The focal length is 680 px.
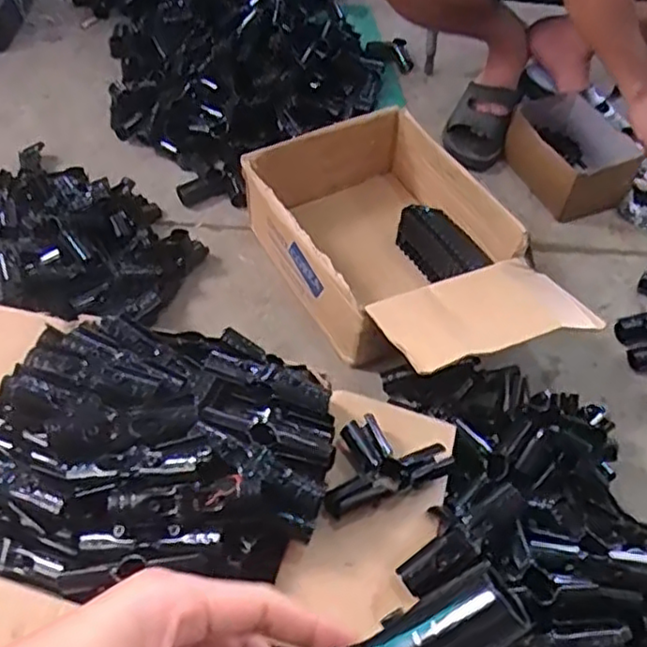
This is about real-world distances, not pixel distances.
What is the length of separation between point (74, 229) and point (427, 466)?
2.026 feet

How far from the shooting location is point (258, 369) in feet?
2.272

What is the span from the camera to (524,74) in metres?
1.256

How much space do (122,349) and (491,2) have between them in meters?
0.821

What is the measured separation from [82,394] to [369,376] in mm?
389

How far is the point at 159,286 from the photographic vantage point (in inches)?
37.33

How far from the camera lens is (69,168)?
110.0 centimetres

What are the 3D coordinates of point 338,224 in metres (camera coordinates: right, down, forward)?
(0.023, -0.155, 1.059)

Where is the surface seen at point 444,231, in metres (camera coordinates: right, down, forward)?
(0.185, -0.141, 1.033)

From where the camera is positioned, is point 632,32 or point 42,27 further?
point 42,27

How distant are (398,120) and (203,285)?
1.320ft

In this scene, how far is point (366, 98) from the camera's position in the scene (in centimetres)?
128.1

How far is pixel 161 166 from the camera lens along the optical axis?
1140 millimetres

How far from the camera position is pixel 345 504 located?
2.055 ft

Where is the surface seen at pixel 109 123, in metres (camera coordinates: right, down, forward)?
(-0.383, -0.358, 1.213)

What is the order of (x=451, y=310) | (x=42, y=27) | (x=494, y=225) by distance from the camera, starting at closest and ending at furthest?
(x=451, y=310)
(x=494, y=225)
(x=42, y=27)

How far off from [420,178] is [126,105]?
534mm

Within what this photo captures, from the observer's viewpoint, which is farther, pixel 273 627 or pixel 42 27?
pixel 42 27

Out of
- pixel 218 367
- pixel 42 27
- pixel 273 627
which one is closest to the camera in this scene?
pixel 273 627

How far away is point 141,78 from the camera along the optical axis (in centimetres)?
120.5

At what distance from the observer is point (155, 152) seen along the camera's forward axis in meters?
1.155

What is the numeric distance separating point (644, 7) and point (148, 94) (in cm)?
83.2

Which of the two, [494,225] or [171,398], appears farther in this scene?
[494,225]
